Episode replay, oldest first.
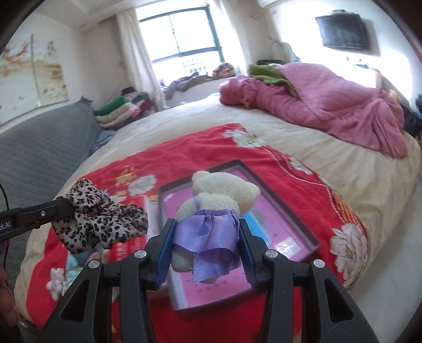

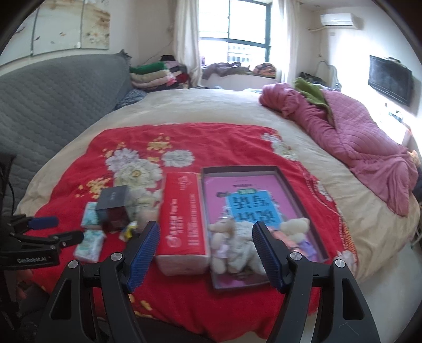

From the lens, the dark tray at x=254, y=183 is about 0.432 m away.
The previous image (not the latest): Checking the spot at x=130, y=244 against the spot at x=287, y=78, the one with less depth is the spot at x=130, y=244.
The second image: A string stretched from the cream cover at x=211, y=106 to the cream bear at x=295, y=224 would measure 1.001 m.
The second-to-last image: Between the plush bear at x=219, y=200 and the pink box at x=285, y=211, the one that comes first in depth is the plush bear.
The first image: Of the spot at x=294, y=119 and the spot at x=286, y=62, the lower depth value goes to the spot at x=294, y=119.
